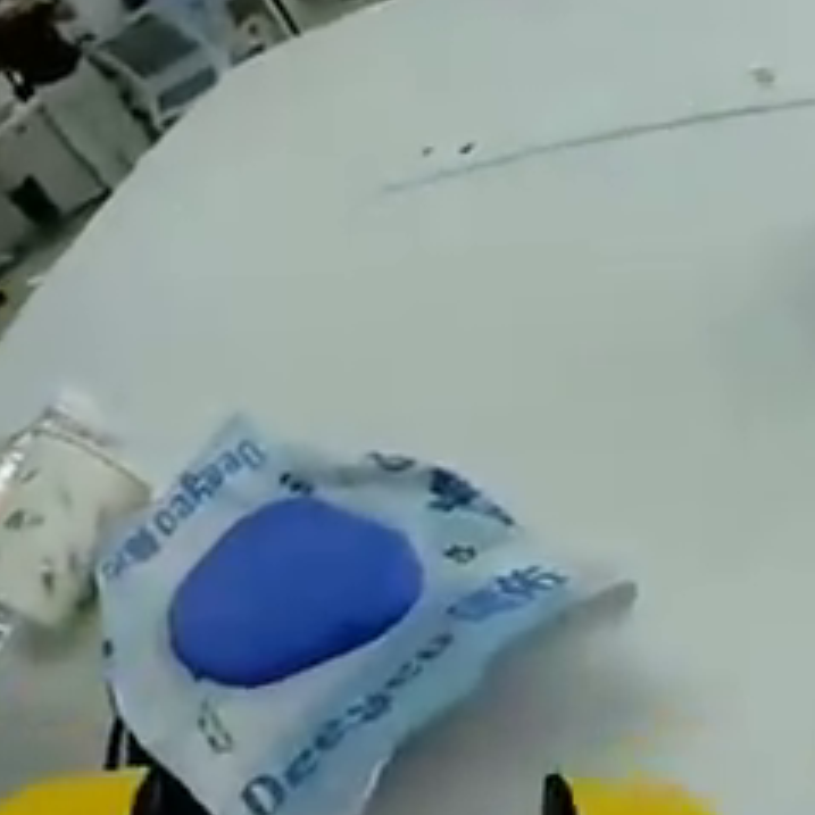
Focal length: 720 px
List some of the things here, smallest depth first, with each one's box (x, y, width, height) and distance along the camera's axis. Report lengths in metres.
1. blue oval soap: [167, 498, 256, 191], 0.210 m
2. office chair: [92, 10, 130, 123], 2.584 m

